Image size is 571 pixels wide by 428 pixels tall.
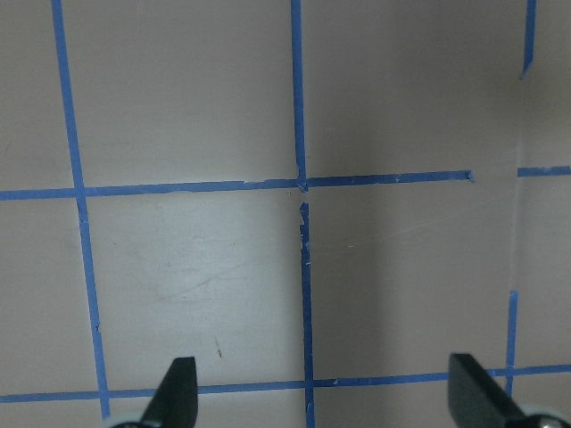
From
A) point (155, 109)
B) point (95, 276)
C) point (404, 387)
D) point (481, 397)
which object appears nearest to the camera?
point (481, 397)

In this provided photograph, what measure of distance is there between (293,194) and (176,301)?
18.1 cm

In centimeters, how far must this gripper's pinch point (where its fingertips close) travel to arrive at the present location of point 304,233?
30.3

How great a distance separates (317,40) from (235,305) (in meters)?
0.301

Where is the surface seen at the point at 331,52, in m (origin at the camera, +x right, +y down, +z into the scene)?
(0.045, -0.170, 0.429)

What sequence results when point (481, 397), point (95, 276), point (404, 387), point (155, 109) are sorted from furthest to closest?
point (404, 387), point (95, 276), point (155, 109), point (481, 397)

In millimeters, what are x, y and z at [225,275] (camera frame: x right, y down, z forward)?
(-71, 67, 467)

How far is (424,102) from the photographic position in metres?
0.441

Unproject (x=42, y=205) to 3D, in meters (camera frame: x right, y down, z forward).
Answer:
(-0.265, -0.011, 0.447)

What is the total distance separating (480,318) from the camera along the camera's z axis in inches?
19.10

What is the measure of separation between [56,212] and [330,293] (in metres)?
0.315

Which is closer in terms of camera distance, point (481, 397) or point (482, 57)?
point (481, 397)

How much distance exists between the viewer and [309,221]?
1.506 ft

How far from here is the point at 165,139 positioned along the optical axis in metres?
0.439

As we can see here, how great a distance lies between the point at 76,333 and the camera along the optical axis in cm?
47.3

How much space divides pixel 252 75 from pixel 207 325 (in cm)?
28.1

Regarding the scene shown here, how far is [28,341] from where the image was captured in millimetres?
473

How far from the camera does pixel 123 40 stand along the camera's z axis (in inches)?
16.58

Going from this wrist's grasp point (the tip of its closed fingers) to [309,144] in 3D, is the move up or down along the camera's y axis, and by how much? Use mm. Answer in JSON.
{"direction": "up", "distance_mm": 135}

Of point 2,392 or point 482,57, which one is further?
point 2,392

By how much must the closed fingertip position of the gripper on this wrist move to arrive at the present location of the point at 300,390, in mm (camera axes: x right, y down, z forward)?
(2, 151, 333)

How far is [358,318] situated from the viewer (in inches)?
18.92

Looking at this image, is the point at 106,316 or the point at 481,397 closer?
the point at 481,397

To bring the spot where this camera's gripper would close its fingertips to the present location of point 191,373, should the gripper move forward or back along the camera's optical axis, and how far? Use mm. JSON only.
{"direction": "back", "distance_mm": 22}

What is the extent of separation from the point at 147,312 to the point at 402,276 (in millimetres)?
294

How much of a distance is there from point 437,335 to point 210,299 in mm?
269

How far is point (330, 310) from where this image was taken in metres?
0.478
